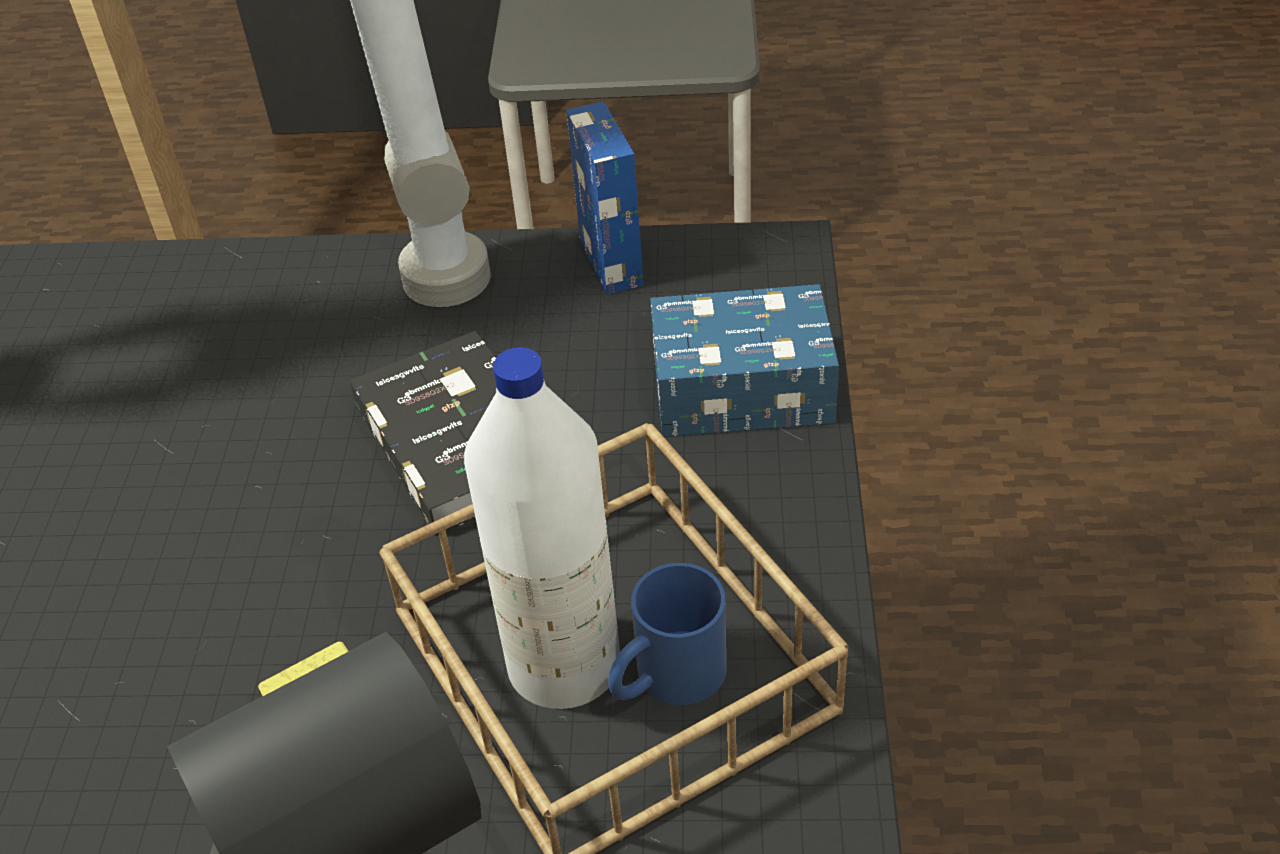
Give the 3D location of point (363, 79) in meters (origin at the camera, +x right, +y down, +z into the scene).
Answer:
(-0.572, -0.719, 2.976)

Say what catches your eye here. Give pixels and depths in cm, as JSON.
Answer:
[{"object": "mug", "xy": [675, 656], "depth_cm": 103.2}, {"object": "bottle", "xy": [543, 537], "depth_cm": 94.0}]

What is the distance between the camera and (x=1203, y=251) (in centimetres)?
263.4

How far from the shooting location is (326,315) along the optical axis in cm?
141.9

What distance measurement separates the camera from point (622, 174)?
1.32 meters

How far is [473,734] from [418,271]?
52.1 centimetres

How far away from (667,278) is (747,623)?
0.43 metres

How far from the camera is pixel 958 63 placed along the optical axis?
10.265ft

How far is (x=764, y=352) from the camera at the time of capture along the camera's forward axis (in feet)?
4.07

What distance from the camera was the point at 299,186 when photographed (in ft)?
9.64

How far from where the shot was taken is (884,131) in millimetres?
2962

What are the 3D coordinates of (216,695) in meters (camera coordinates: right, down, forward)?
(-0.325, 0.206, 1.105)

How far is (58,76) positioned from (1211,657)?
2736 millimetres

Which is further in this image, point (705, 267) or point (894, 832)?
point (705, 267)

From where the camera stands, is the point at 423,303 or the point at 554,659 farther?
the point at 423,303

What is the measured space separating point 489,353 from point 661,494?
0.734 feet

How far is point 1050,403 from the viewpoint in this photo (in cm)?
238.0

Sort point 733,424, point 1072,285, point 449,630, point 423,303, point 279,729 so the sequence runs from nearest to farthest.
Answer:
1. point 279,729
2. point 449,630
3. point 733,424
4. point 423,303
5. point 1072,285
